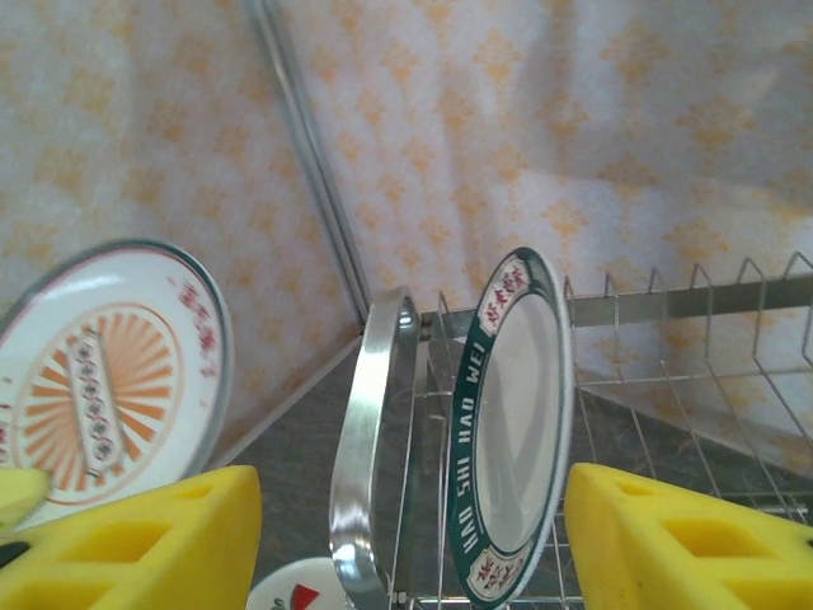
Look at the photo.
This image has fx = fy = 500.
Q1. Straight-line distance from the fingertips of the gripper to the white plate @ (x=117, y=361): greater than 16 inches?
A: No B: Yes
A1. A

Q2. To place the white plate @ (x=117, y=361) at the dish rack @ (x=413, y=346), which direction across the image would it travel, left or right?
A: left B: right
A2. B

